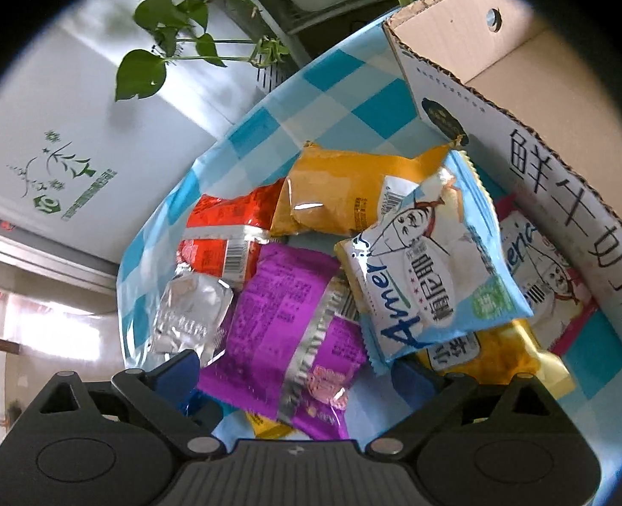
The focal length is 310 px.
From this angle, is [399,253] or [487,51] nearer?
[399,253]

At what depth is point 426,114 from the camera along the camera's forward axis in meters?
0.191

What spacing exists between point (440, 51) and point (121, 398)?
0.233 m

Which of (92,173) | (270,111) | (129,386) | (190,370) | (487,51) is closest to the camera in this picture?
(129,386)

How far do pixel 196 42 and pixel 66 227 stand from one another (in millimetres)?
432

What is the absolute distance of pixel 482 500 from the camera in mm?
34

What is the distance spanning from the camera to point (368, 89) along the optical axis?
25.8cm

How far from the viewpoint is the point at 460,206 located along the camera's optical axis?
104 mm

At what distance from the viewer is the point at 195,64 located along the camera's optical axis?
0.318 meters

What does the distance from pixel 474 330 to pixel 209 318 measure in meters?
0.149

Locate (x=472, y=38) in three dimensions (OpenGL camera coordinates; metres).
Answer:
(0.110, 0.147, -0.158)

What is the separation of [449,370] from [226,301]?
130mm

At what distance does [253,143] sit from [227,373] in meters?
0.240

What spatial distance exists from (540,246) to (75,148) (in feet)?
1.537

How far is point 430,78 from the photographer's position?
0.144 m

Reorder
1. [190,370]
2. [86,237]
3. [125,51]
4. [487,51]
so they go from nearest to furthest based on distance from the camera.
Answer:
[190,370], [487,51], [125,51], [86,237]

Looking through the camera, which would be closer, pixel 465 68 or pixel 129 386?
pixel 129 386

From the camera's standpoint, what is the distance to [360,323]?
0.149 meters

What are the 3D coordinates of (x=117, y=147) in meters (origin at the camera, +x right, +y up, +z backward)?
(-0.235, 0.133, -0.323)

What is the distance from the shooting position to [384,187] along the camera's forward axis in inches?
5.80

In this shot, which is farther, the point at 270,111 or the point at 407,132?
the point at 270,111

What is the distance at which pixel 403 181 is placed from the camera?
0.469 feet

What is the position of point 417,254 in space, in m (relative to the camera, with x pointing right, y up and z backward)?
(0.041, 0.000, -0.118)
